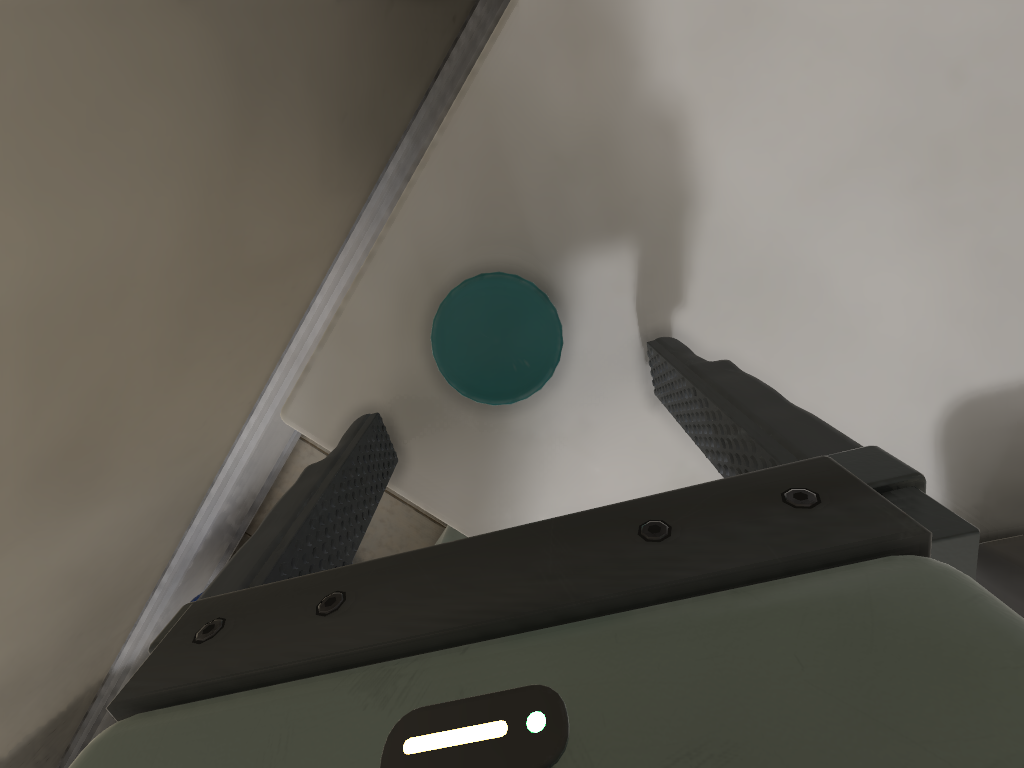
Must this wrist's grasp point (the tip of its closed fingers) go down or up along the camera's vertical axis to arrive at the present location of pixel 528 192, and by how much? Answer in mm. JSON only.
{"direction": "up", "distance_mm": 88}

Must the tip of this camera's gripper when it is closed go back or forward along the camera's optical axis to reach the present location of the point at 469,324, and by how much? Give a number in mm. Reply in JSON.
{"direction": "back", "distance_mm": 23}

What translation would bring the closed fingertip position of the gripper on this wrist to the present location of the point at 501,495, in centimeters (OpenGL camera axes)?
(-0.7, -4.4, -2.5)

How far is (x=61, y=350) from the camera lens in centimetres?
41.5

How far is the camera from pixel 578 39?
0.178m

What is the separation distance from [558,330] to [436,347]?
0.045 metres

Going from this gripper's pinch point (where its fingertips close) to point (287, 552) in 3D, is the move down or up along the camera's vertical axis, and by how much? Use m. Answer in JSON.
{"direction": "down", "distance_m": 0.033}

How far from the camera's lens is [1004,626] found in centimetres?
4.1

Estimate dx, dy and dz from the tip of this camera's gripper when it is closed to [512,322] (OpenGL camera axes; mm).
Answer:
(-2, 30, 24)

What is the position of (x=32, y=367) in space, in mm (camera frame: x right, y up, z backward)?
(-424, 15, -399)

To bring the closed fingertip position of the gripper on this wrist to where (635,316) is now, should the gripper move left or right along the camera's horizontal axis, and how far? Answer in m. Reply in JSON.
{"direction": "right", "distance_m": 0.051}

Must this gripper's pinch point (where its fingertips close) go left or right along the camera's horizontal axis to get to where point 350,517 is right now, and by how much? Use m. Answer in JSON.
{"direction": "left", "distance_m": 0.053}

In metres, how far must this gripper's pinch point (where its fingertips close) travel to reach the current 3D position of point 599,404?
0.040

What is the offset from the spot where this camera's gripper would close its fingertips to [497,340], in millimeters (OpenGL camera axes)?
(-7, 24, 23)

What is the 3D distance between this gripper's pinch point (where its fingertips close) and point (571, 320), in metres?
0.044

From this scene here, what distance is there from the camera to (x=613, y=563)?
6.2 centimetres

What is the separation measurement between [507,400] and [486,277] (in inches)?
1.76

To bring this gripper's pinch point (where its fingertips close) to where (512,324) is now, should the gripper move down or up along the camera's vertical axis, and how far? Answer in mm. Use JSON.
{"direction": "up", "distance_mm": 29}

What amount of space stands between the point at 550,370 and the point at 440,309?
0.149 feet

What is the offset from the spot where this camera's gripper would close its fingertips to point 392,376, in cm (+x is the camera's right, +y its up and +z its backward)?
(-5.6, 1.1, -1.8)
